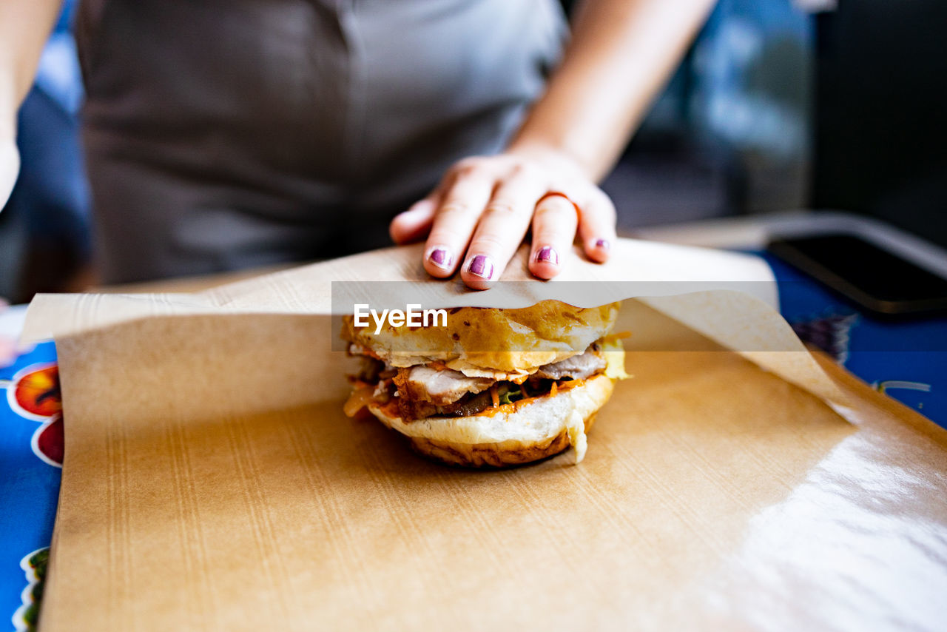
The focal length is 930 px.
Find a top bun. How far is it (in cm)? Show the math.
Location: (490, 338)
Edges: (342, 337), (612, 325)
Apparent span = sqrt((612 - 342)**2 + (337 - 325)**2) = 270 px
Real span ~ 11.2 cm
Distance = focal length * real span / apparent span = 930 * 11.2 / 270 = 38.6 cm
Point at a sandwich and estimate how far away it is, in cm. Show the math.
Location: (490, 380)
Edges: (354, 388), (626, 374)
Apparent span = sqrt((626 - 354)**2 + (388 - 374)**2) = 272 px
Real span ~ 11.3 cm
Distance = focal length * real span / apparent span = 930 * 11.3 / 272 = 38.6 cm
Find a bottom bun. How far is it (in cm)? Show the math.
Location: (507, 429)
Edges: (382, 422), (611, 395)
Apparent span = sqrt((611 - 382)**2 + (422 - 395)**2) = 231 px
Real span ~ 9.5 cm
Distance = focal length * real span / apparent span = 930 * 9.5 / 231 = 38.2 cm
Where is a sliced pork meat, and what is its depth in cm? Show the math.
Location: (439, 385)
Edges: (395, 382), (490, 387)
Apparent span = sqrt((490 - 395)**2 + (387 - 382)**2) = 95 px
Real span ~ 3.9 cm
Distance = focal length * real span / apparent span = 930 * 3.9 / 95 = 38.2 cm
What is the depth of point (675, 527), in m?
0.350
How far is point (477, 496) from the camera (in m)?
0.371
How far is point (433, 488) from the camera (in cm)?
37.9
